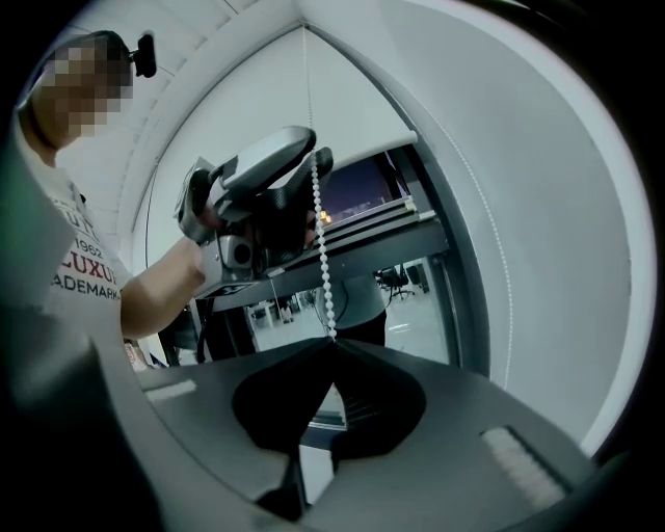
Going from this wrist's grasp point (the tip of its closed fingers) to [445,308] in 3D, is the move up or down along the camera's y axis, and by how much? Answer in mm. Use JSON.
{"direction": "down", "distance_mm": 66}

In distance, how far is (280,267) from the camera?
6.50 inches

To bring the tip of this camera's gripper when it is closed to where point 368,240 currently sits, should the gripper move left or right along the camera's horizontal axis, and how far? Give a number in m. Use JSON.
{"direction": "right", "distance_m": 0.076}

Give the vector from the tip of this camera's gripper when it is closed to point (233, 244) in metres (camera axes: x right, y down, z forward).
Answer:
(-0.086, -0.070, 0.021)

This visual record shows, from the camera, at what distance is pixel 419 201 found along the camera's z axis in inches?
11.07

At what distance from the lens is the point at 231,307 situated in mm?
481

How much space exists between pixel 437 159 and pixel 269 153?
0.996 ft

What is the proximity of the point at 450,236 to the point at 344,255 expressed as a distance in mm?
219

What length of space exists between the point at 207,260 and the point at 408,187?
35.1 centimetres

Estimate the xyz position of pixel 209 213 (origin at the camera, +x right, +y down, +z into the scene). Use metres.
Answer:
(-0.117, -0.046, 0.119)

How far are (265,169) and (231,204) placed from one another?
45mm

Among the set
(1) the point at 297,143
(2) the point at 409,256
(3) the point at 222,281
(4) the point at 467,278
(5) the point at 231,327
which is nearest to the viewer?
(1) the point at 297,143

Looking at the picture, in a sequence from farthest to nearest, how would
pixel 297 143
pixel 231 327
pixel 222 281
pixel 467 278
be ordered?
pixel 231 327, pixel 467 278, pixel 222 281, pixel 297 143

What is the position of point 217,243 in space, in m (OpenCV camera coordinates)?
(-0.108, -0.018, 0.124)

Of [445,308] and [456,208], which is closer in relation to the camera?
[456,208]

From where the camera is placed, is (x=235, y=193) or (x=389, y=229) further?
(x=389, y=229)

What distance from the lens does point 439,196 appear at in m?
0.246

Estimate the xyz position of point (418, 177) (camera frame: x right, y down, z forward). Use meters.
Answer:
(0.172, -0.180, 0.282)

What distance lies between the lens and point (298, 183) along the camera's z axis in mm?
134

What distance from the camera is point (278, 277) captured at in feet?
1.317

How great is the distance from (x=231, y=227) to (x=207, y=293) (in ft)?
0.235

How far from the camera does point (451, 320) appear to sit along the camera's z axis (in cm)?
35.3

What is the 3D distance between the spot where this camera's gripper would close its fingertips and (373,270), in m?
0.241

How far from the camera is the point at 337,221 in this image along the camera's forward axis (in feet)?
1.178

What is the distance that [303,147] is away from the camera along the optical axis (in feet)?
0.305

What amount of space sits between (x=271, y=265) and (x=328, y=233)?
0.216m

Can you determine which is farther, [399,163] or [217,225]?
[399,163]
